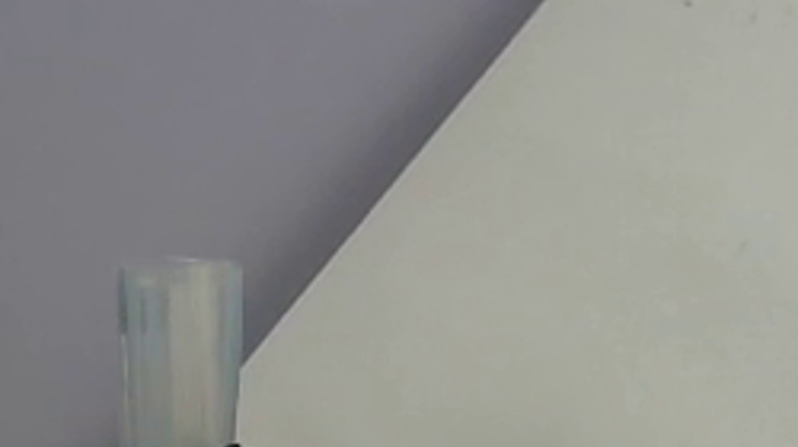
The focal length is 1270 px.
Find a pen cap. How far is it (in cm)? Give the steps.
Pixel: (177, 304)
Opposite edges: (126, 431), (234, 431)
Apparent span = 234 - 126 = 108 px
Real span ~ 1.2 cm
Distance from the camera = focal length * real span / apparent span = 1270 * 1.2 / 108 = 14.1 cm
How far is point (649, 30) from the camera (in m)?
0.628
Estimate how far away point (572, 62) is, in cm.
66.9
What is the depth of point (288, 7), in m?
0.729
